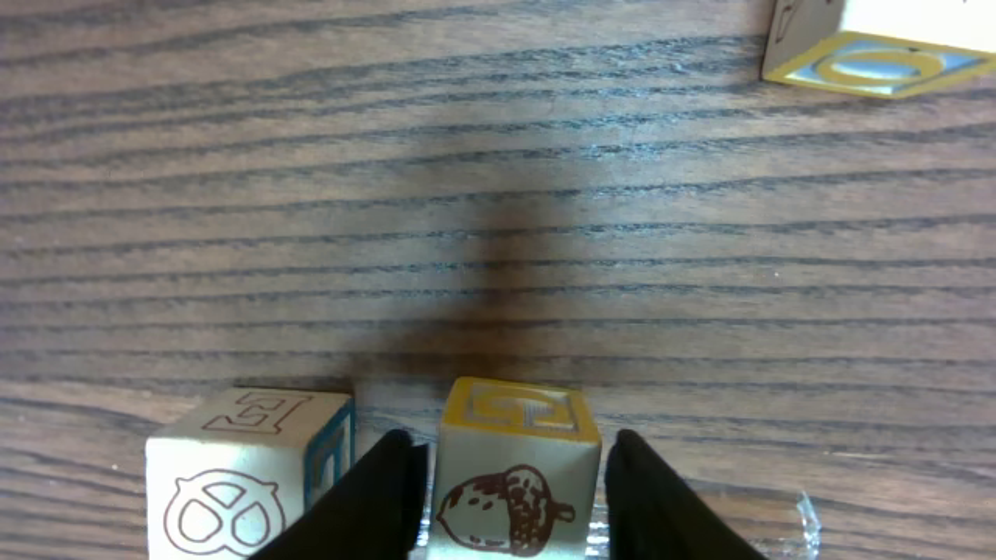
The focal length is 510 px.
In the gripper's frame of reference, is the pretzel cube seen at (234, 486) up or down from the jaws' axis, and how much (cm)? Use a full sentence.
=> In the tool frame, the up-or-down offset from the tool line to the pretzel cube seen at (234, 486) is 0.3 cm down.
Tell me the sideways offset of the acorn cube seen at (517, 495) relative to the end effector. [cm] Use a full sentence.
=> The horizontal offset in the image from the tool tip to the acorn cube seen at (517, 495) is 0.4 cm right.
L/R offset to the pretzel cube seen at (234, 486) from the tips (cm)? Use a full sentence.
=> The left-right offset of the pretzel cube seen at (234, 486) with respect to the end effector is 4.8 cm left.
